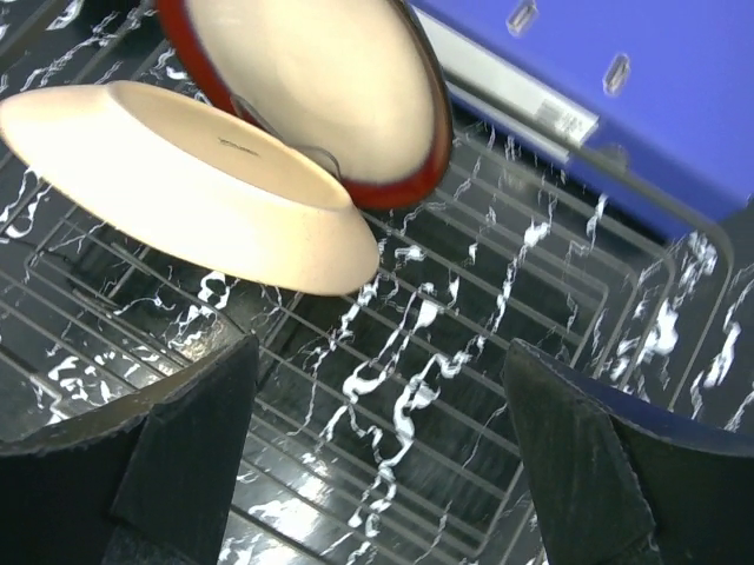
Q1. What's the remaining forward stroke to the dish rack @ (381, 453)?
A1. 0.039 m.

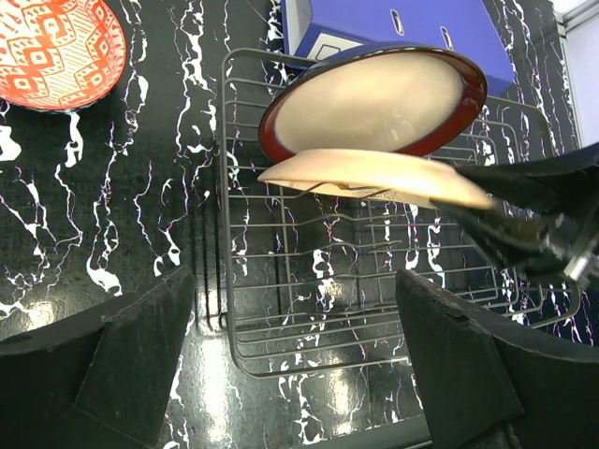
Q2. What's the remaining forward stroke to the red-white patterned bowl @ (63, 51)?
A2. 0.245 m.

